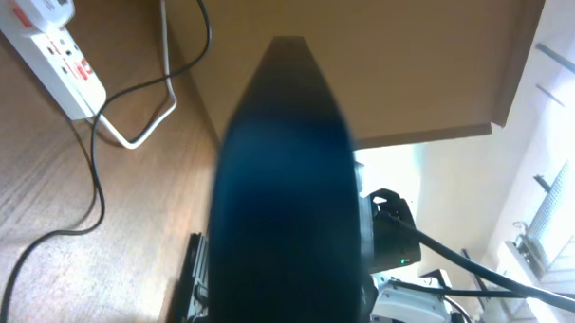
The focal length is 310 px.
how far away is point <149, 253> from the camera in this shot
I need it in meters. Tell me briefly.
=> Its depth is about 0.491 meters.
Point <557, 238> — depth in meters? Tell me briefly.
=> It's 2.823 meters away.
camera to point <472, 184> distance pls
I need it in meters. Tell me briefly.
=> Close to 3.238 meters.
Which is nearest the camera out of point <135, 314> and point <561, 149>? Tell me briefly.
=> That would be point <135, 314>.
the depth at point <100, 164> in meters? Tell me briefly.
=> Depth: 0.417 meters.
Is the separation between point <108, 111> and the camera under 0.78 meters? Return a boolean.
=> true
